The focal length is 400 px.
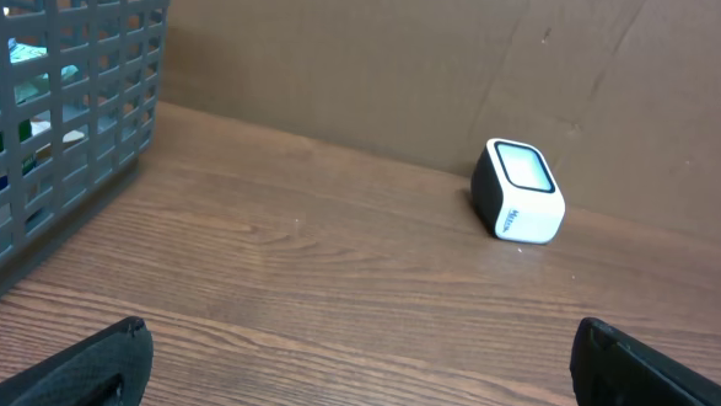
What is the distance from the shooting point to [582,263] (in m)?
0.492

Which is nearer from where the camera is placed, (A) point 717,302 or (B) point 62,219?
(B) point 62,219

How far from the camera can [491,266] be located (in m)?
0.437

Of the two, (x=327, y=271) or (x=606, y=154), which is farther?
(x=606, y=154)

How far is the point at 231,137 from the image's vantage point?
1.793 feet

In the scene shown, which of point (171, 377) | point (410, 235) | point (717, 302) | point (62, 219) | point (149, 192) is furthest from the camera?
point (717, 302)

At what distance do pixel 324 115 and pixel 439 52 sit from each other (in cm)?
18.7

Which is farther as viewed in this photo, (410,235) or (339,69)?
(339,69)

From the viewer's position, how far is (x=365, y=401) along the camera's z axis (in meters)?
0.266

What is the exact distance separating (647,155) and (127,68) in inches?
27.18

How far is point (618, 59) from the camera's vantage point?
1.773 ft

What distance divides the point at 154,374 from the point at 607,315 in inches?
16.50

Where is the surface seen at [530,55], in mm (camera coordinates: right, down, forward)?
(233, -201, 545)

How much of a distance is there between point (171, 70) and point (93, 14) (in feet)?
1.201

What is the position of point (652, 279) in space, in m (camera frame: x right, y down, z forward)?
(0.367, 0.096, 0.500)

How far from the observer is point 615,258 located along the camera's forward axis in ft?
1.715

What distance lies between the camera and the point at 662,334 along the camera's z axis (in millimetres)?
410

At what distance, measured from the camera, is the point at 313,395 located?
26.0cm

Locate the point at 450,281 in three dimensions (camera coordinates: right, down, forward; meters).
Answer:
(0.089, 0.077, 0.398)

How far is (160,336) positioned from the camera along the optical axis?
268 millimetres

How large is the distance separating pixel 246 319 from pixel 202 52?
1.417 ft

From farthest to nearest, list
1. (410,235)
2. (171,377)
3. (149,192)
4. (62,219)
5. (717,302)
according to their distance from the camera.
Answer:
1. (717,302)
2. (410,235)
3. (149,192)
4. (62,219)
5. (171,377)

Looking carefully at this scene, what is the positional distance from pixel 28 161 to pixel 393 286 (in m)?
0.286
